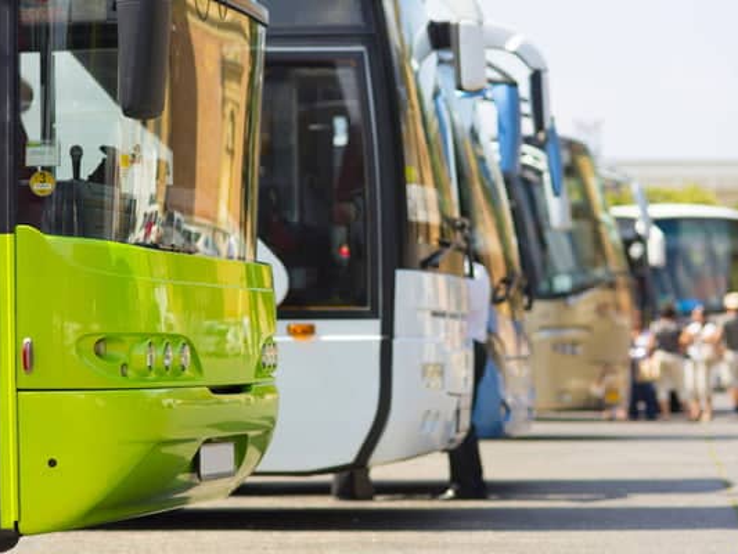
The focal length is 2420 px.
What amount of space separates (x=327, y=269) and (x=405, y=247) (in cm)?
41

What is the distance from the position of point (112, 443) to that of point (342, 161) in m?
4.79

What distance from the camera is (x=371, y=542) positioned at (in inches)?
467

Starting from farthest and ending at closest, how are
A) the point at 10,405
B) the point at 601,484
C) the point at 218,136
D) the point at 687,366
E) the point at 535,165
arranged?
the point at 687,366, the point at 535,165, the point at 601,484, the point at 218,136, the point at 10,405

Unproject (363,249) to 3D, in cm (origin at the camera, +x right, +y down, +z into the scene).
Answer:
(-3, -14, 1225)

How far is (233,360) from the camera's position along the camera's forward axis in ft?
28.9

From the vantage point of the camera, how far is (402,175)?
40.4ft

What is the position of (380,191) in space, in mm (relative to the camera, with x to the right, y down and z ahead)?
(56, -431, 12250)

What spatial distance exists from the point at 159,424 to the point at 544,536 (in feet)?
14.7

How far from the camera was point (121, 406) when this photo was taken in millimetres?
7814

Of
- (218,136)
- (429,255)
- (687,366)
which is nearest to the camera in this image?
(218,136)

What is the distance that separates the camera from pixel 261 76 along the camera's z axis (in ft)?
31.9

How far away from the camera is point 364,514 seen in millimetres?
13954

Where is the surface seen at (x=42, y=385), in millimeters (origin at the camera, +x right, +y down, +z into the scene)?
(-1034, 344, 7675)

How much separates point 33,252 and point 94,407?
1.74 feet

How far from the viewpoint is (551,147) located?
18.3 m

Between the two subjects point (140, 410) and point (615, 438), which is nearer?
point (140, 410)

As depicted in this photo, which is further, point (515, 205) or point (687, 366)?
point (687, 366)

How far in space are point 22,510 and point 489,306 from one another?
7.50m

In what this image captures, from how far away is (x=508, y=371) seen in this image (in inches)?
613

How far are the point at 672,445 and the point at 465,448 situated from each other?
9.04 metres

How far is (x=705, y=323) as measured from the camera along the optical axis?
3481 centimetres
